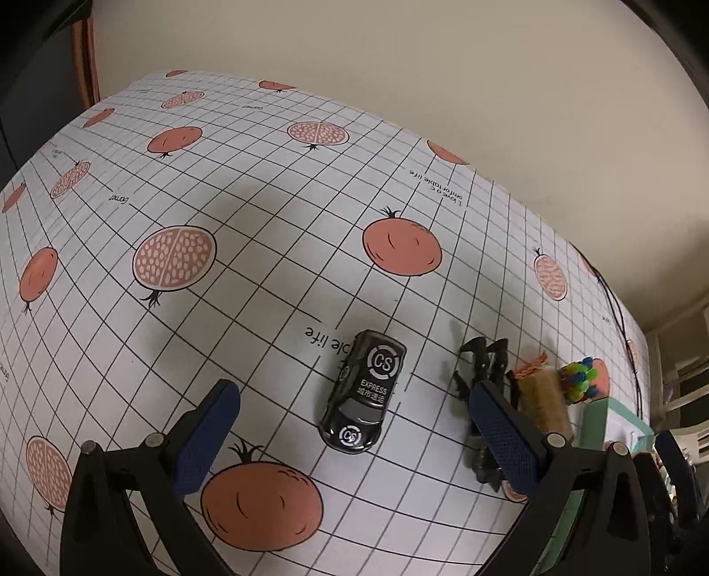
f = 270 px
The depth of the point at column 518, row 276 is 24.1 centimeters.
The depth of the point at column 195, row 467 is 6.2 centimeters.
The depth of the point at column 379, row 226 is 22.1 centimeters.
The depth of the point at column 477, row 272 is 22.6 centimeters.
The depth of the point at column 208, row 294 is 16.1 centimeters.
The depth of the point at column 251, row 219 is 19.4 centimeters.
